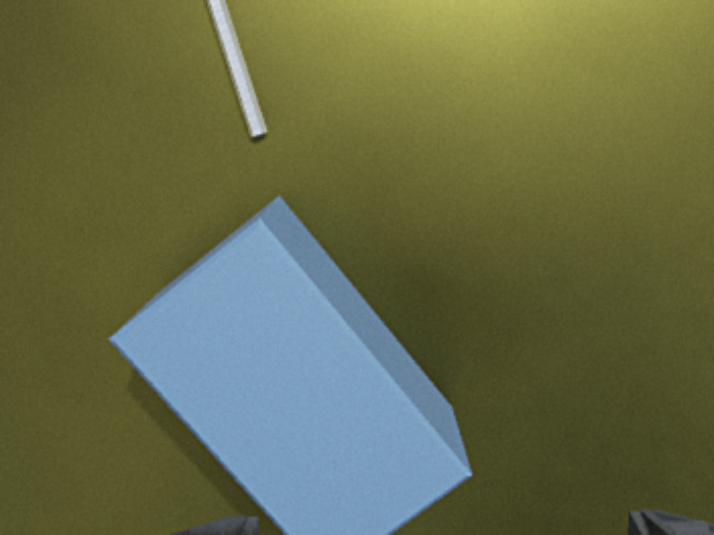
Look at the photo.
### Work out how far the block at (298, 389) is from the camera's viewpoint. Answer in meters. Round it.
0.20 meters.

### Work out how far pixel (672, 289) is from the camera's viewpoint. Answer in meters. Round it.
0.24 meters.

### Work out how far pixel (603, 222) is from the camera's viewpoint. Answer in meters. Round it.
0.24 meters.

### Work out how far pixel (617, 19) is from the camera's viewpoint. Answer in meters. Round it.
0.23 meters.

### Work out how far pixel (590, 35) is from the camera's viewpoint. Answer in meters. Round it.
0.23 meters.

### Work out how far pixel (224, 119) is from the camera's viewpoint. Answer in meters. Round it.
0.23 meters.

